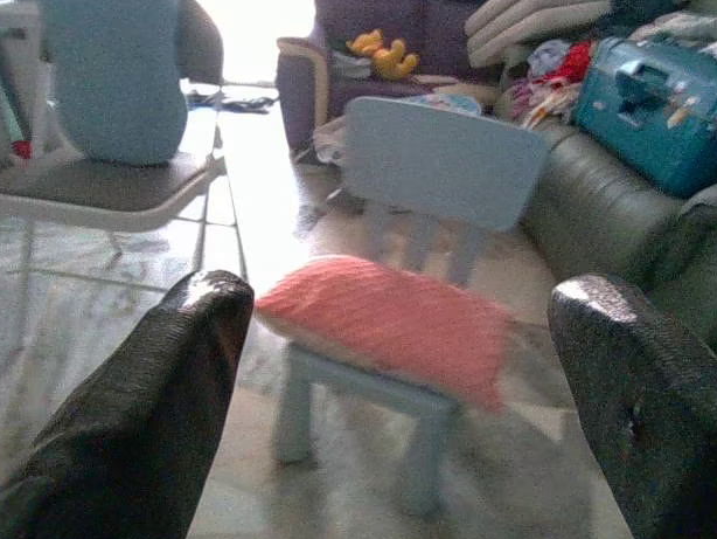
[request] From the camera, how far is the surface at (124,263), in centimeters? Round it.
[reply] 132 centimeters
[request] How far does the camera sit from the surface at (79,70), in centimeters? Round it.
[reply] 95 centimeters
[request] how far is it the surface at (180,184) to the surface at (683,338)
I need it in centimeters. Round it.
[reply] 99 centimeters
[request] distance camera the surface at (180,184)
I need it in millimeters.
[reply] 955 millimeters
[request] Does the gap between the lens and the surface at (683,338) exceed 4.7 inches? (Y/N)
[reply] N
